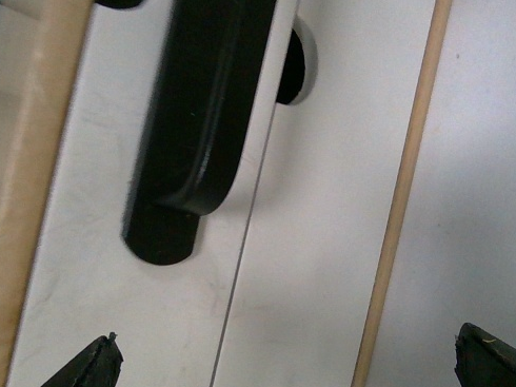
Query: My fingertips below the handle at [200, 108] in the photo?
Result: Yes.
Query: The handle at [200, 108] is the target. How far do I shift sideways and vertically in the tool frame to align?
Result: The in-plane displacement from the gripper axis to the handle at [200, 108] amounts to 20mm to the left and 40mm up.
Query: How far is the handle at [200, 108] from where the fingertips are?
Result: From the end effector fingertips to the handle at [200, 108] it is 71mm.
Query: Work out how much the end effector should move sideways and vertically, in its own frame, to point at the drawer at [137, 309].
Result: In the gripper's own frame, pointing the fingers straight at the drawer at [137, 309] calls for a shift of 44mm to the left and 28mm down.
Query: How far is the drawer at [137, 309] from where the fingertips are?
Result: From the end effector fingertips to the drawer at [137, 309] it is 66mm.
